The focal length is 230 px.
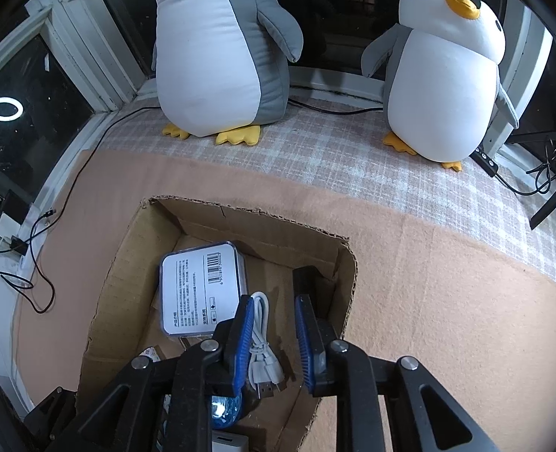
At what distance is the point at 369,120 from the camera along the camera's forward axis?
262mm

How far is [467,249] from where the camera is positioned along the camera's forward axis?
0.172m

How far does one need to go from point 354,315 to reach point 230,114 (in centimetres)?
24.0

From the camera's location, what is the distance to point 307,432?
0.081 metres

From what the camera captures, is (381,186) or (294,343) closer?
(294,343)

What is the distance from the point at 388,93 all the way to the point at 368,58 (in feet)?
0.141

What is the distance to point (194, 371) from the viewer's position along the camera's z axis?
0.059m

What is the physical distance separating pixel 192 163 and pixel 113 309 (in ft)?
0.622

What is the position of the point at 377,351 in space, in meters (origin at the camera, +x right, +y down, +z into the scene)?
(0.080, 0.097, 0.151)

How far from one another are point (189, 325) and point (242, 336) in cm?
8.8

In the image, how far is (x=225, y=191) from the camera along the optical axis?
0.237 meters

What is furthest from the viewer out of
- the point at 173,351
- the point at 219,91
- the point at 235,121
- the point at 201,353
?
the point at 235,121

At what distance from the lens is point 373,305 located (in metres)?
0.168

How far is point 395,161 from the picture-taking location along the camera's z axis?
0.229 metres

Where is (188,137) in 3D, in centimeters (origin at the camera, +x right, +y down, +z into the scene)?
(-12.4, -12.6, 29.1)

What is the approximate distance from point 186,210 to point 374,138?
22.1cm

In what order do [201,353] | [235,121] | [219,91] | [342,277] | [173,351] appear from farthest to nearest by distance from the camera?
[235,121] → [219,91] → [173,351] → [342,277] → [201,353]

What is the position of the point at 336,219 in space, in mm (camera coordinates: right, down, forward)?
(53, -6, 205)

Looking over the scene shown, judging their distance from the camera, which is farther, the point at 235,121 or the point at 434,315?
the point at 235,121

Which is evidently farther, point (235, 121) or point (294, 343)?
point (235, 121)

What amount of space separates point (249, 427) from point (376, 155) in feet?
0.959

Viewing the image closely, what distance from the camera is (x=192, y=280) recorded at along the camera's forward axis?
0.537ft

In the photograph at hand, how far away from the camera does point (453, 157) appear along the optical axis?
193 millimetres
